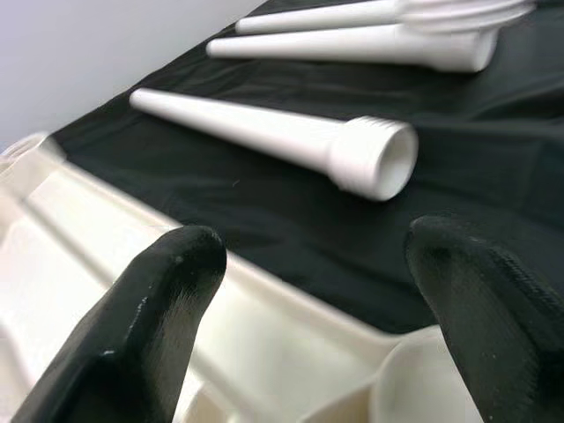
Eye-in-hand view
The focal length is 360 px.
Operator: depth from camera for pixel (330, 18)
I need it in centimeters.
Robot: Around 44.8 cm.
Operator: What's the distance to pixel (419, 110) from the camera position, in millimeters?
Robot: Around 281 mm.
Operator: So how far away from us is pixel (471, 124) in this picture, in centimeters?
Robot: Around 25.0 cm.
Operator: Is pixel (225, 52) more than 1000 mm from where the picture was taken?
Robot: No.
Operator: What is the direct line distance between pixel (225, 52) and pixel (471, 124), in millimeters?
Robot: Around 373 mm.
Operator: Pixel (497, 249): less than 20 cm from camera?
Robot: Yes.
